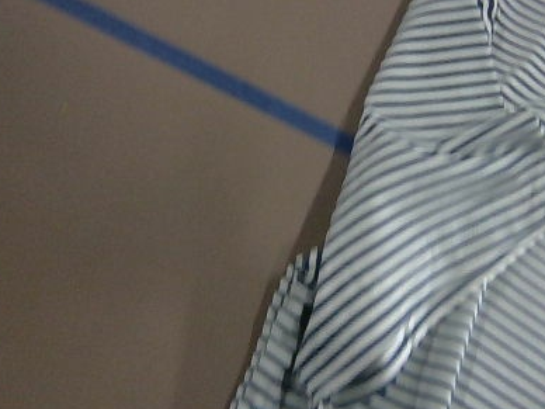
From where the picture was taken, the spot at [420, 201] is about 29.6 centimetres away.
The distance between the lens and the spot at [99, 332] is 27.2 centimetres.
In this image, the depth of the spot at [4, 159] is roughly 28.4 centimetres.
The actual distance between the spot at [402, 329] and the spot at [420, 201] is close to 5.9 centimetres.
